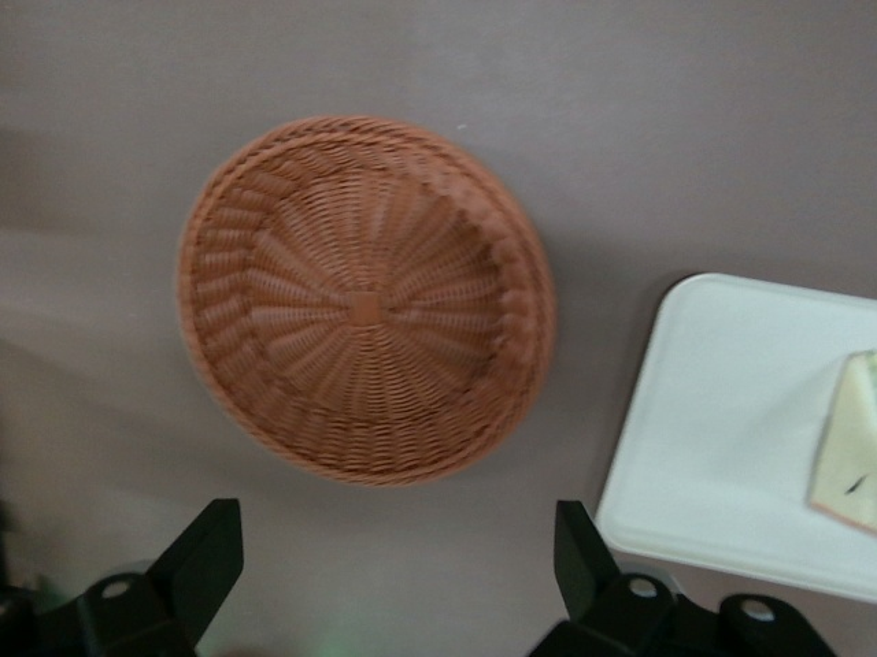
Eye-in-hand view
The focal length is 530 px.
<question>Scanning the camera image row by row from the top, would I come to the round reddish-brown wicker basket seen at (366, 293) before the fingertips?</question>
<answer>Yes.</answer>
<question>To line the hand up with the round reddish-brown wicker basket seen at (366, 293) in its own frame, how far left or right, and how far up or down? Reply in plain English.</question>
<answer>The in-plane displacement from the gripper axis to the round reddish-brown wicker basket seen at (366, 293) amounts to 4.9 cm left and 4.0 cm up.</answer>
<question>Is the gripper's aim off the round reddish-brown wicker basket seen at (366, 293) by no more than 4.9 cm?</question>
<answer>No.</answer>
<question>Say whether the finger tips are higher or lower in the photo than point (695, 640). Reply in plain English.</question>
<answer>The finger tips are higher in the photo.</answer>
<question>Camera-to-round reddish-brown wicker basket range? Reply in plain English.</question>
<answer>The round reddish-brown wicker basket sits 43.9 cm from the camera.</answer>
